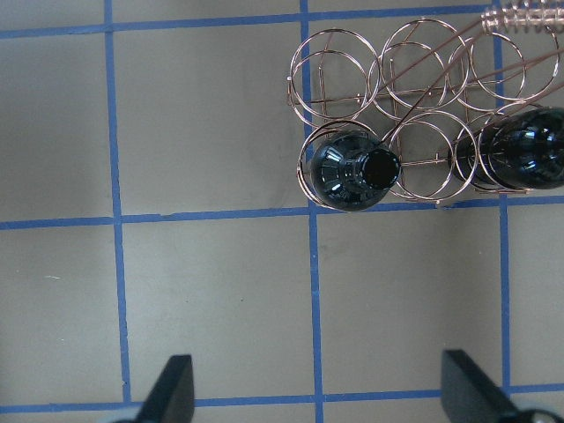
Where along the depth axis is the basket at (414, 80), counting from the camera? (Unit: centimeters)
Approx. 50.3 cm.
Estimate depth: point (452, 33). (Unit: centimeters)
Approx. 50.3 cm.
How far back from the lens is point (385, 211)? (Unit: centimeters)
Approx. 50.8 cm.
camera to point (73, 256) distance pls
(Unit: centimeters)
Approx. 51.4 cm.
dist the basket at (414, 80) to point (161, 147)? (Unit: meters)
Approx. 0.324 m.
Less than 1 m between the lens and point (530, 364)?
Yes.
